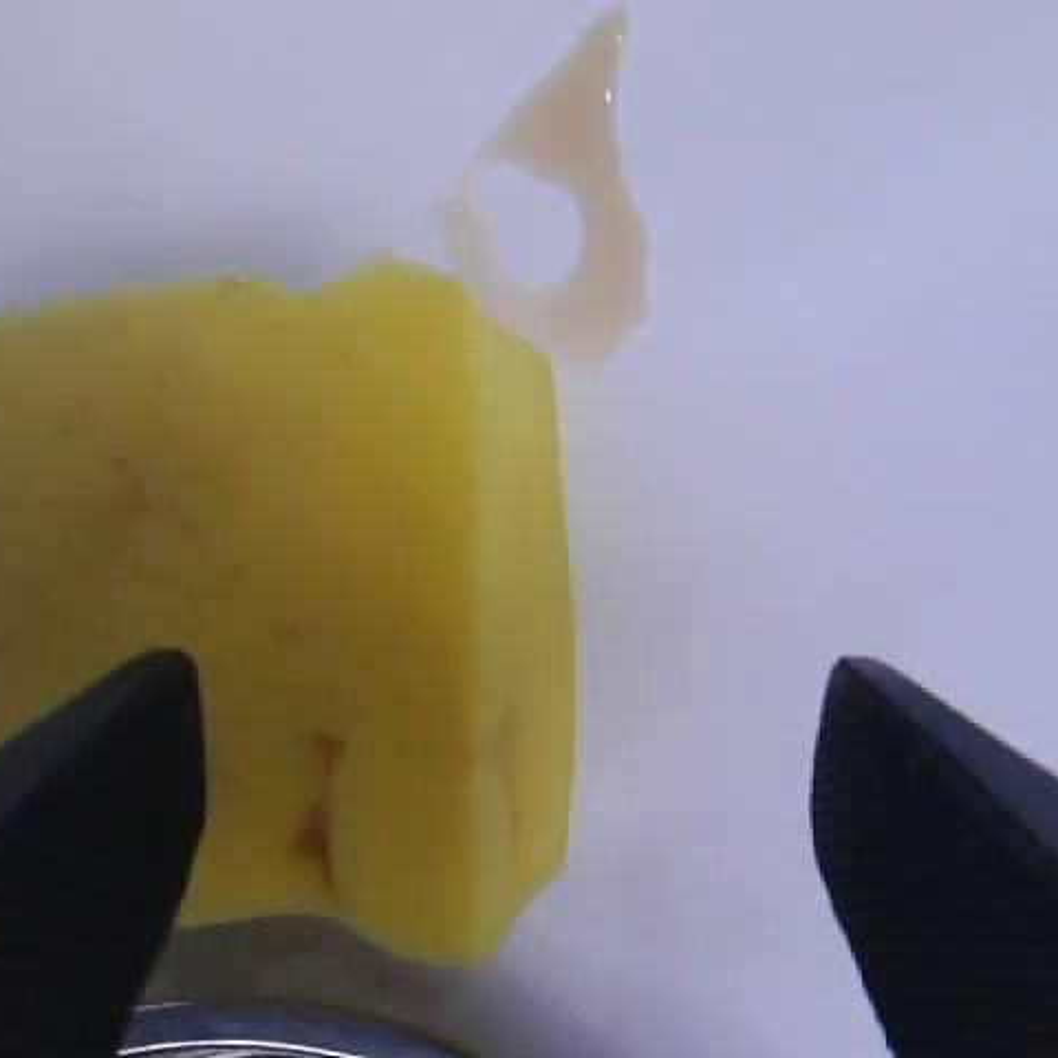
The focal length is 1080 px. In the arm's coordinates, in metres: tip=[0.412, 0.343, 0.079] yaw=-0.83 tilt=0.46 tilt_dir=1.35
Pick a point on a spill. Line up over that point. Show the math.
Spill: pixel (567, 219)
Where the gripper would land: (626, 668)
Error right in the picture ≈ -0.014 m
Error up in the picture ≈ 0.089 m
Picture right, in the arm's axes = (cos(yaw), sin(yaw)) = (cos(-0.83), sin(-0.83)) = (0.675, -0.738)
Picture up, in the arm's axes = (-sin(yaw), cos(yaw)) = (0.738, 0.675)
Move = error right × picture right + error up × picture up = -0.014 × (0.675, -0.738) + 0.089 × (0.738, 0.675) = (0.056, 0.070) m
Target = tip + move = (0.412, 0.343) + (0.056, 0.070) = (0.468, 0.413) m
Length of the move = √(0.056² + 0.070²) = 0.090 m
Lined up before the move (within 0.02 m)? 0.090 ≥ 0.02, so no
